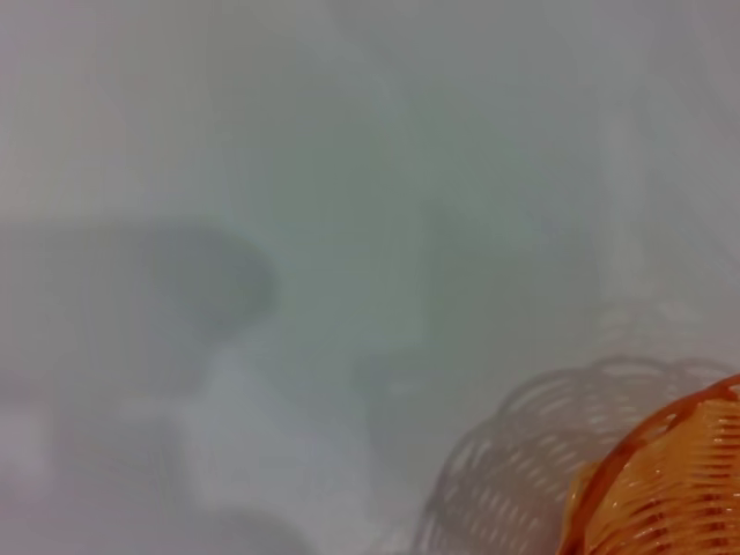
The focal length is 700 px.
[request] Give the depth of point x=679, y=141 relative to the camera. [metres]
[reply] Measured from the camera, point x=679, y=141 is 0.264 metres away.
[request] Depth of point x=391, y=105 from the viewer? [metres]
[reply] The range from the camera to point x=391, y=105 is 0.241 metres.
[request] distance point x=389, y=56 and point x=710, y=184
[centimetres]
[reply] Measured in 3D, the distance from point x=389, y=56 to point x=710, y=184 is 12.8 centimetres.
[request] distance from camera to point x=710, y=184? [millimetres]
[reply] The z-distance from the camera to point x=710, y=184 is 264 millimetres.
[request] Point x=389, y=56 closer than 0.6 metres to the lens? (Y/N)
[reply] Y
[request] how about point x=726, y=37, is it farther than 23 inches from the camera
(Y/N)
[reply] N
